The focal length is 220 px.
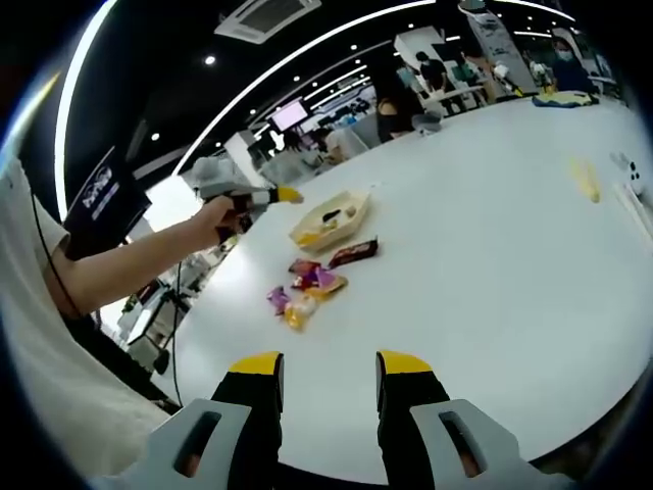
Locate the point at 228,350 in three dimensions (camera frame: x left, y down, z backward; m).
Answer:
(0.190, 0.181, -0.340)

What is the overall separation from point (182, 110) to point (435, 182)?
4299 millimetres

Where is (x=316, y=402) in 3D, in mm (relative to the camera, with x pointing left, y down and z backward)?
(14, 154, -184)

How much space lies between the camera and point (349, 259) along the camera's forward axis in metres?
0.350

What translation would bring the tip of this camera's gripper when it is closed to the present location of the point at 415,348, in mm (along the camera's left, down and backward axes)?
(-69, 35, -52)

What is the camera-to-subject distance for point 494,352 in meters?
0.127

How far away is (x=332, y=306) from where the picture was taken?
293 mm

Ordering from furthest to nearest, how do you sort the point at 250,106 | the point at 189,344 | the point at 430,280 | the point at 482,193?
the point at 250,106, the point at 189,344, the point at 482,193, the point at 430,280

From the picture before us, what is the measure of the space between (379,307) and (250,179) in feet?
18.004

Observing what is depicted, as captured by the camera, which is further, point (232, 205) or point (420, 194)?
point (420, 194)

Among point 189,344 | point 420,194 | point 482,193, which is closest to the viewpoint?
point 482,193

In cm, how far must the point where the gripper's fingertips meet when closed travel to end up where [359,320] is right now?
12.5

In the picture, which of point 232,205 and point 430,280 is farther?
point 232,205

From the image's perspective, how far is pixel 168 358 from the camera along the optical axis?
1.500 ft

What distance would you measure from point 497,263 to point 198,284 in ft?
10.647

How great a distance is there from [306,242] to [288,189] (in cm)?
12.9

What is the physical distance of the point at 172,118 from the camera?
8.306 feet

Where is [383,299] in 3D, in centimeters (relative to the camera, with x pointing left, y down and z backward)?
(-6.3, 5.6, -25.2)

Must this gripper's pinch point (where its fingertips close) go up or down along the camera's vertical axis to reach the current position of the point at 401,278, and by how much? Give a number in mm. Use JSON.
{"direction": "up", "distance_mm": 24}

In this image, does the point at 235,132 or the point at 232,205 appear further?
the point at 235,132

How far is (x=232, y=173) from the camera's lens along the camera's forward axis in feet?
1.110

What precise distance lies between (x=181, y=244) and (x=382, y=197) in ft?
1.391

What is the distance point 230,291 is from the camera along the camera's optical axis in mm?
562

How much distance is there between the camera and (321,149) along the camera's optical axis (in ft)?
6.609

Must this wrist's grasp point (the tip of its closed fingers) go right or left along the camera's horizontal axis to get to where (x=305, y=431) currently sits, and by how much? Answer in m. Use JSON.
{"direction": "left", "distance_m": 0.036}

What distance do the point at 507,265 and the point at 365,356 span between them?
0.182m

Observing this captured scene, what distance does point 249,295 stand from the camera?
466 mm
